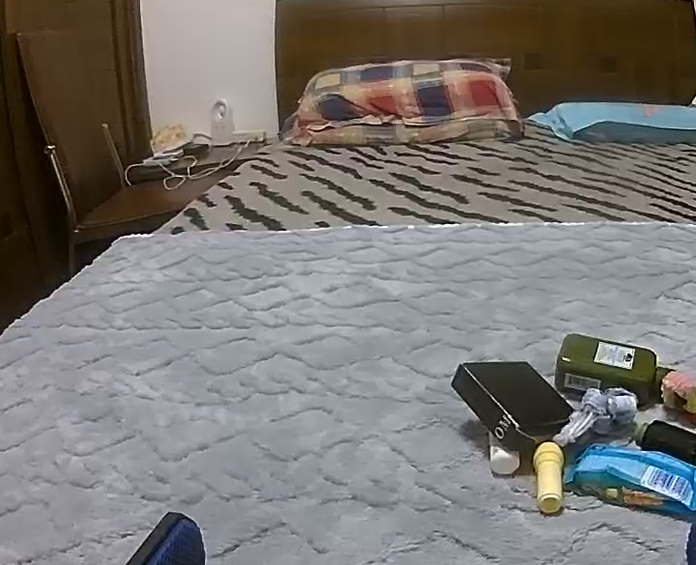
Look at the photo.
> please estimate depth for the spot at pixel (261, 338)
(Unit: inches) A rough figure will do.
About 24 in.
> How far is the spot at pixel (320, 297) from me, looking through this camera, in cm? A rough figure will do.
The depth is 68 cm.
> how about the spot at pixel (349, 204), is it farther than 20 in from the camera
yep
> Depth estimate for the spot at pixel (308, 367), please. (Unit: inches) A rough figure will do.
I'd estimate 21 in.
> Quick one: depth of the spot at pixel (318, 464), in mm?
About 405 mm.
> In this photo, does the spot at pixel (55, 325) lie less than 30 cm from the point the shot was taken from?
nope
